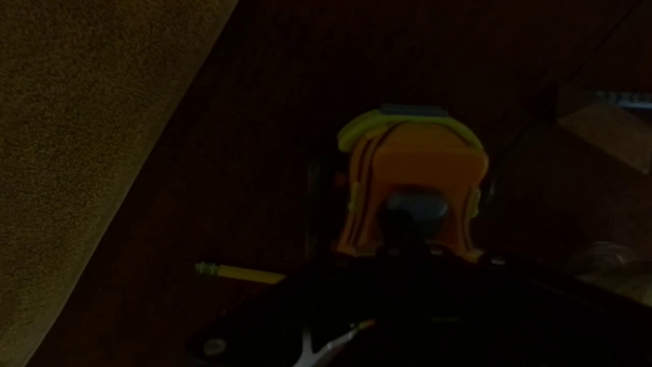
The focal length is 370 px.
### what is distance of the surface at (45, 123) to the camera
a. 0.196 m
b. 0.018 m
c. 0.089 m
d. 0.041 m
a

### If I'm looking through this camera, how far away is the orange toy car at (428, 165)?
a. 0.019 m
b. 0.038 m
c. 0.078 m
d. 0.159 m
d

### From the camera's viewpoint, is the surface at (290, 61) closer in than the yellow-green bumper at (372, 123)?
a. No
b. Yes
a

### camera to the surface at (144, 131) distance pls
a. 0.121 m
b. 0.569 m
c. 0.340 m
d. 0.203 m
d

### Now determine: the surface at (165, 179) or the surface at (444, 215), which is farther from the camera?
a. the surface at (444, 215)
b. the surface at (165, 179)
b

